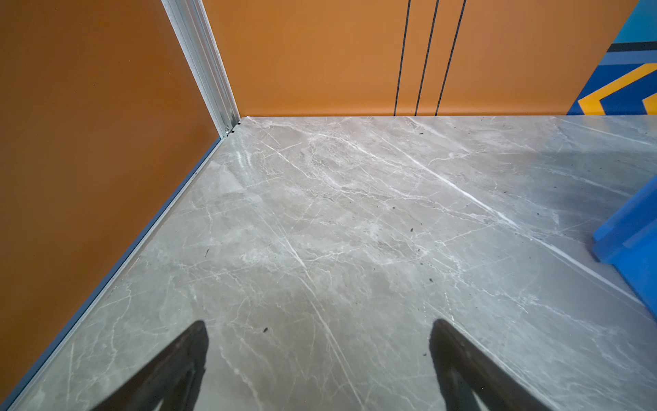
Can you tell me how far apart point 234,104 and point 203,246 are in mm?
331

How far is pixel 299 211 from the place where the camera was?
0.277 meters

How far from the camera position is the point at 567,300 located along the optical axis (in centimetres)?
18.3

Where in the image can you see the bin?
[632, 231]

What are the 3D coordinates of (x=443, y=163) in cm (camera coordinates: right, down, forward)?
(16.3, -4.8, 30.9)

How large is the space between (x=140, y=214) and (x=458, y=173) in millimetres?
436

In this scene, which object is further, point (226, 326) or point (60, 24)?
point (60, 24)

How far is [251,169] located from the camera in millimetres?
342

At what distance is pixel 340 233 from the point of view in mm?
249

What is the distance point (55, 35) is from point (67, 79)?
0.123 feet

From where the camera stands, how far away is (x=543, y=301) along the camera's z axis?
0.604 ft

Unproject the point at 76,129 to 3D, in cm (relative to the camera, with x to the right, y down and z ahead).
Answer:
(-26.7, -7.3, 24.9)

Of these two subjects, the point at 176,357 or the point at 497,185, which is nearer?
the point at 176,357

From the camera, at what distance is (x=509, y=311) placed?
182 millimetres

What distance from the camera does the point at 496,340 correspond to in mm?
170

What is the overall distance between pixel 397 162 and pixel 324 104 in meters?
0.208

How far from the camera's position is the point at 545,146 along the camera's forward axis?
313 millimetres

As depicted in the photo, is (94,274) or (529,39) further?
(529,39)
